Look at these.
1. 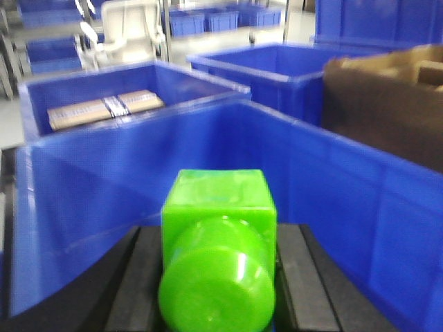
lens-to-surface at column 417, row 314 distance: 333 mm
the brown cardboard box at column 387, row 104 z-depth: 522 mm
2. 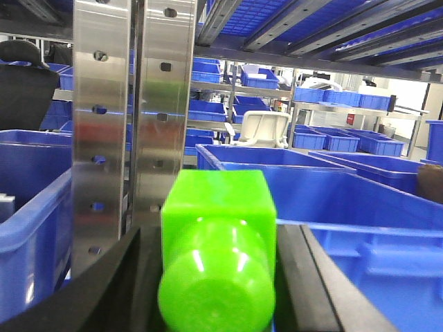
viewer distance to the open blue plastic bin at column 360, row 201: 717 mm
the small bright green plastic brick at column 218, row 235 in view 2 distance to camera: 88 mm
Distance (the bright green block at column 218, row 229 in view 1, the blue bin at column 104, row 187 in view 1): 428 mm
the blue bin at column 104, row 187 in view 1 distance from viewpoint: 487 mm
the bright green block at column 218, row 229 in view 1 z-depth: 89 mm
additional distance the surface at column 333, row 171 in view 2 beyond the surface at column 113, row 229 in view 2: 426 mm
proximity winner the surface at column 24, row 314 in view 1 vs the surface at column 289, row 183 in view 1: the surface at column 24, row 314 in view 1
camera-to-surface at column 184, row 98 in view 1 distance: 811 mm
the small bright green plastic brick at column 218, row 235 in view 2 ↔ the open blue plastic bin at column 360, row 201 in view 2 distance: 704 mm
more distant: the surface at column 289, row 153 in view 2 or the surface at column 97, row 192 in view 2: the surface at column 289, row 153 in view 2
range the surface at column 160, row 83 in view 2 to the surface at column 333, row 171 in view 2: 565 mm
